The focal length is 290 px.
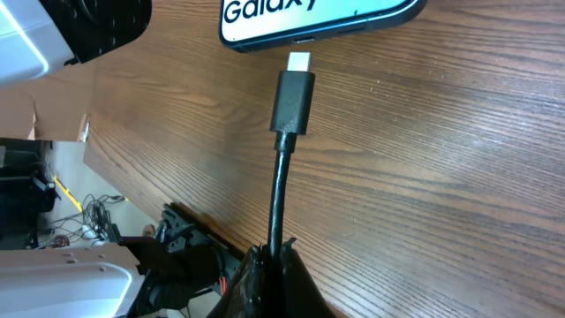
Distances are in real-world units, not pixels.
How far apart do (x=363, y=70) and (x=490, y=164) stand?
0.16 m

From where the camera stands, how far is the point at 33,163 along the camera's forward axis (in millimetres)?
3900

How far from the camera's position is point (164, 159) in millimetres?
559

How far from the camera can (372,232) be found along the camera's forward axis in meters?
0.33

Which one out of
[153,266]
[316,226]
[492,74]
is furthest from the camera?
[316,226]

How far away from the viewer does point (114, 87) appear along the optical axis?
0.68 meters

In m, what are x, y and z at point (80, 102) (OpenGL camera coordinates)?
(-0.518, 0.145, -0.739)

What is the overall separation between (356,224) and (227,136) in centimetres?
24.1

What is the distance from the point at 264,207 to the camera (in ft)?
1.37

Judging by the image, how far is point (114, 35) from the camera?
188mm

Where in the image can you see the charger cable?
(278, 191)

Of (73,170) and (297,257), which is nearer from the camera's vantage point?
(297,257)

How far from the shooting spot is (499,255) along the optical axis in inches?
10.30

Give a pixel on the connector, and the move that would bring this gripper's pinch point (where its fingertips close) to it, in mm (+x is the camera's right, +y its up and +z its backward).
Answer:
(294, 88), offset (5, 58, 0)

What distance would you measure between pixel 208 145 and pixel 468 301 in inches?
15.84

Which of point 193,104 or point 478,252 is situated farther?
point 193,104

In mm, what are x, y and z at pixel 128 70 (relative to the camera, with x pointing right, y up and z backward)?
(-340, 196, -639)

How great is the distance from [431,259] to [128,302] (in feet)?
1.04

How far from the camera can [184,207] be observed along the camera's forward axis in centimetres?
52.2
